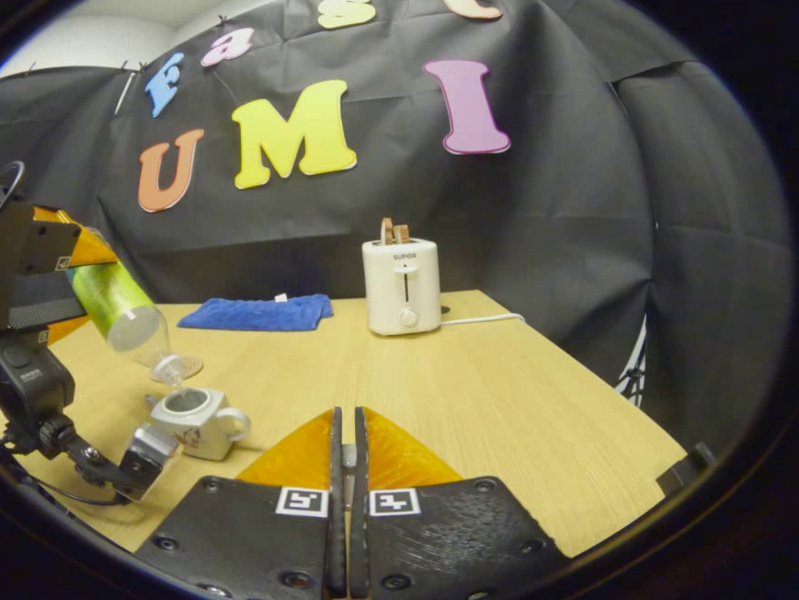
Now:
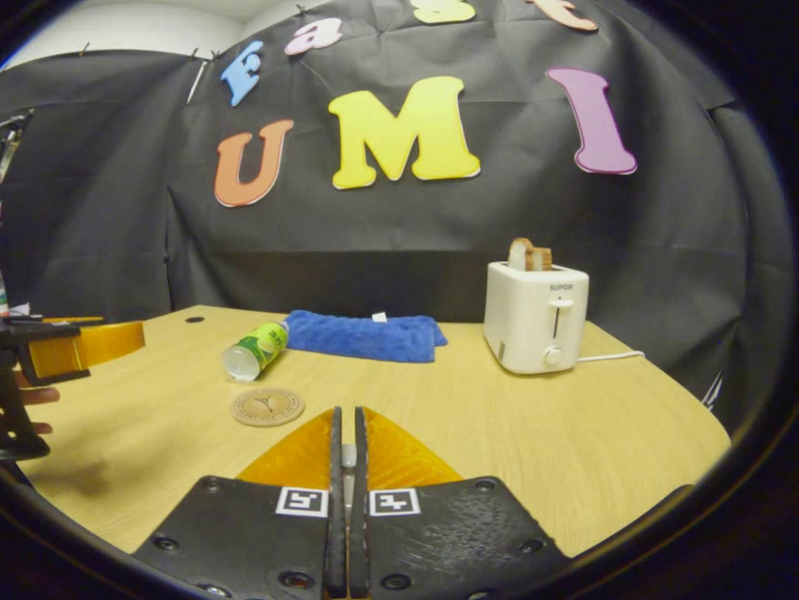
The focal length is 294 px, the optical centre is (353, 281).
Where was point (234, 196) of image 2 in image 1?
[155, 202]
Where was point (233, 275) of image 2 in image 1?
[157, 273]
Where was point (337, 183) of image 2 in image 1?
[239, 184]
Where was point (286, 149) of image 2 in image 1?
[197, 156]
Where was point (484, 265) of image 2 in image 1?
[360, 245]
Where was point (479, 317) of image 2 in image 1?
[363, 292]
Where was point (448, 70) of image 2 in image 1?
[337, 73]
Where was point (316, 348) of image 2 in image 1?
[221, 326]
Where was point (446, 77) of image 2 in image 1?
[332, 81]
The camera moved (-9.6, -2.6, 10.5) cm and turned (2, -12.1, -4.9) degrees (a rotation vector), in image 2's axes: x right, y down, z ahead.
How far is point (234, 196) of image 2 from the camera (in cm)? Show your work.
Match in image 1: (155, 202)
Lens distortion: too large to triangulate
Depth by eye: about 85.5 cm
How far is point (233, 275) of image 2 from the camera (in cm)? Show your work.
Match in image 1: (157, 273)
Lens distortion: too large to triangulate
Depth by eye: about 87.0 cm
